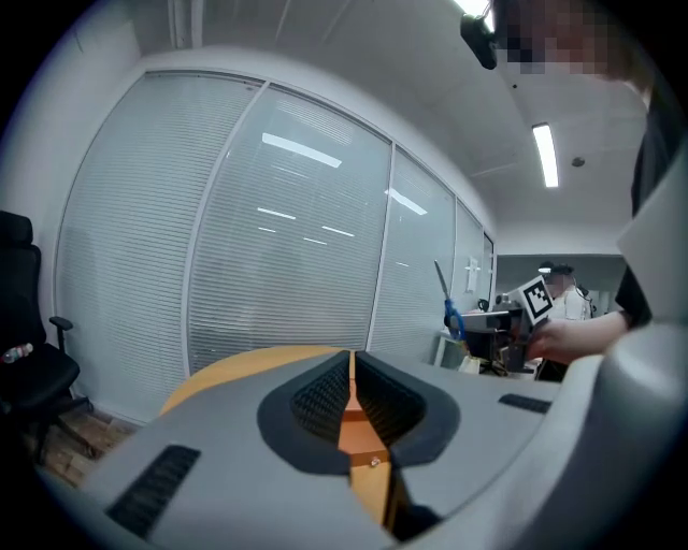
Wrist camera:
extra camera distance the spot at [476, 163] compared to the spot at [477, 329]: 1.819 meters
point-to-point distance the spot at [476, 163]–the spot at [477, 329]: 3.405 meters
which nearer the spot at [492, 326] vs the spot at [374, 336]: The spot at [492, 326]
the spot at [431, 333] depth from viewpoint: 1.480 meters
